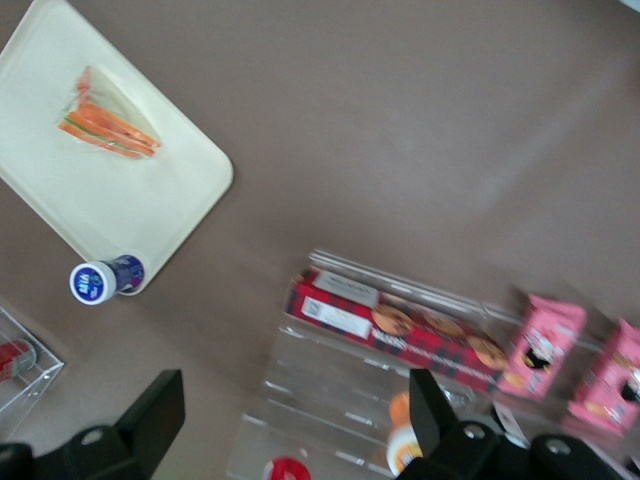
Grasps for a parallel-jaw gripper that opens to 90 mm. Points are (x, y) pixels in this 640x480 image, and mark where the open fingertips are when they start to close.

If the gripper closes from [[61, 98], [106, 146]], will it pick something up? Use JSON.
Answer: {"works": true}

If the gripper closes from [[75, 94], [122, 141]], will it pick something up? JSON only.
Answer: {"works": false, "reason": "slips"}

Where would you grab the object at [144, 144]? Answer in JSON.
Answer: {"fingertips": [[70, 139], [111, 101]]}

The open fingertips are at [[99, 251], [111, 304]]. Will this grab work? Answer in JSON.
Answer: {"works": true}

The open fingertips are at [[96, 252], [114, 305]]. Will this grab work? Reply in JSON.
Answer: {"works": true}

